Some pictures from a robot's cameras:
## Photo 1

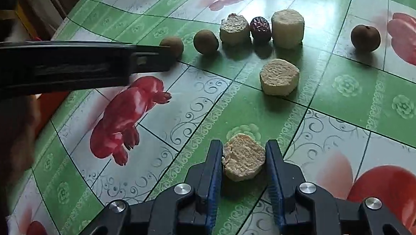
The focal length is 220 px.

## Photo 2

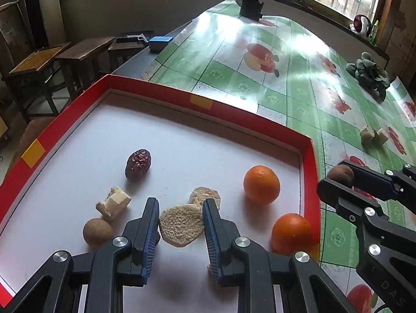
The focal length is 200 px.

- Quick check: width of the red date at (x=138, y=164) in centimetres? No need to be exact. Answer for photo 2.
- Probably around 2 centimeters.
